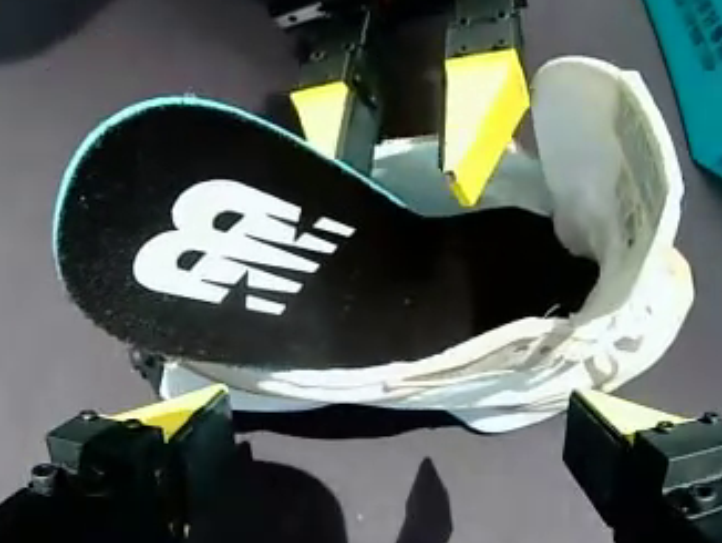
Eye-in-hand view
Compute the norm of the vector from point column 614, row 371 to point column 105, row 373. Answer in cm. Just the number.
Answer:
23.8
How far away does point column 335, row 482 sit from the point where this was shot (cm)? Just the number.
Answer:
20.2
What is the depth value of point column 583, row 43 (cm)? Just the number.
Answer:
35.8
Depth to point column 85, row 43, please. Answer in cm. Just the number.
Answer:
24.0
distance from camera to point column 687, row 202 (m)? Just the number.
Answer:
0.323
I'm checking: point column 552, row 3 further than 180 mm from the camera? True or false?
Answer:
True
